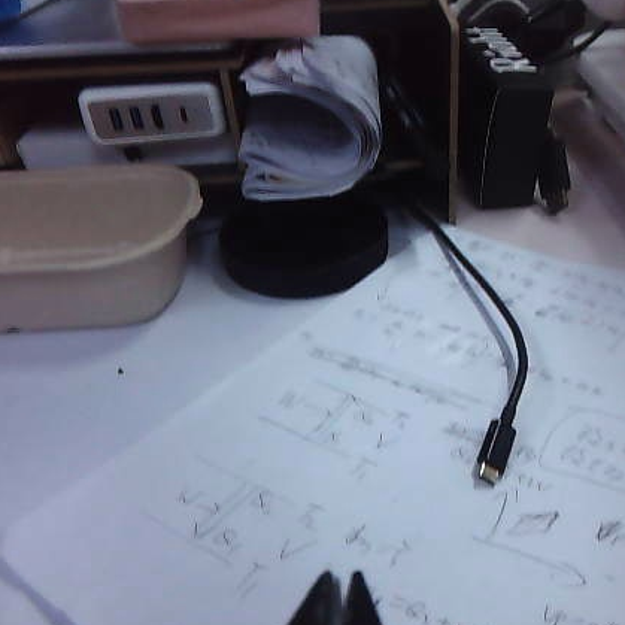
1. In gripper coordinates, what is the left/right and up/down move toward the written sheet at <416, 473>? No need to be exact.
0.01 m to the right and 0.11 m down.
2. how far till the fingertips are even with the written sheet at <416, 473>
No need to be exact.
0.14 m.
